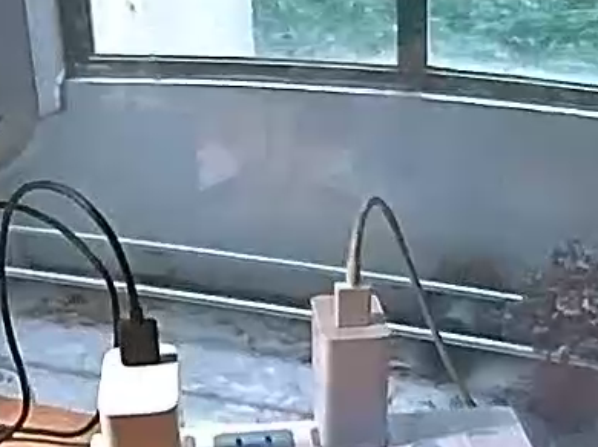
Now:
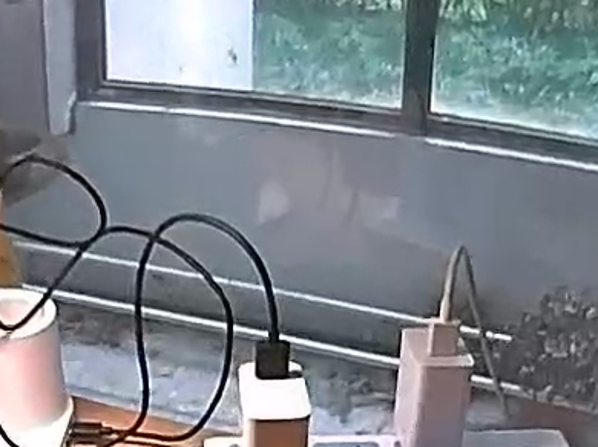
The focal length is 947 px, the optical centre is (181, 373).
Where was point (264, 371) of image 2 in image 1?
[132, 357]
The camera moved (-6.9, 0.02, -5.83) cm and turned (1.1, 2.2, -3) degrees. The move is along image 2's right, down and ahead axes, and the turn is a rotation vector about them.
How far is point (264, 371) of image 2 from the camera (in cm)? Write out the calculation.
In image 1: (132, 357)
Lens distortion: small
With the camera's turn undone = (132, 357) rotated by (-1.1, -2.2, 3) degrees = (96, 372)
Parallax in x = 96 − 264 = -168 px
Pixels from centre = 96 − 181 = -85 px
Depth = (focal length × move right − pixels from centre × move ahead) ÷ parallax = (947 × (-6.9) − (-85) × (-5.83)) ÷ (-168) = (-6534.3 − 495.55) ÷ (-168) = -7029.85 ÷ (-168) = 41.8 cm
